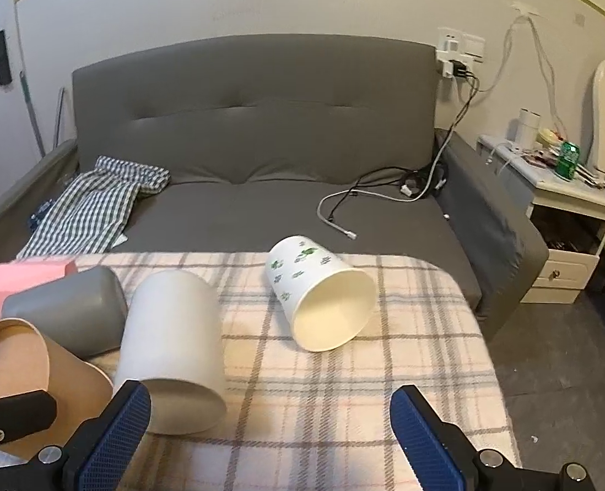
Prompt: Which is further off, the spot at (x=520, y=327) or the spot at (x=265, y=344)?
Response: The spot at (x=520, y=327) is further away.

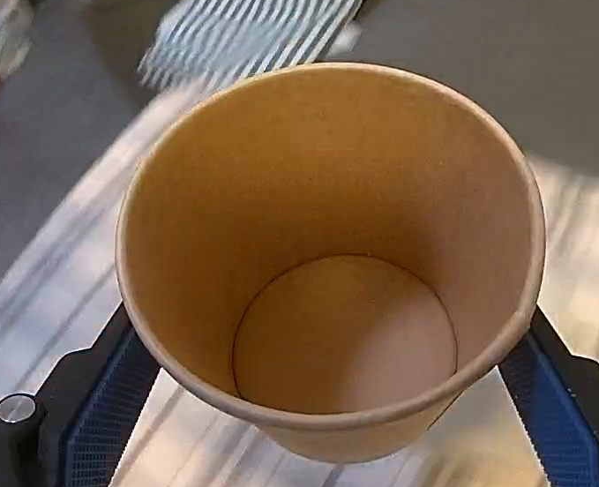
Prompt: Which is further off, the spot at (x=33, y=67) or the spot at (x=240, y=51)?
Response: The spot at (x=33, y=67) is further away.

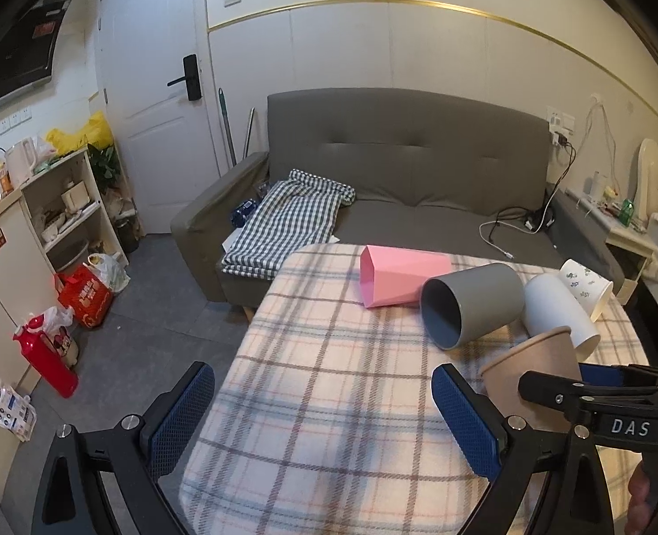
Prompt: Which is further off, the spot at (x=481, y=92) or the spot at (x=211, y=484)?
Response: The spot at (x=481, y=92) is further away.

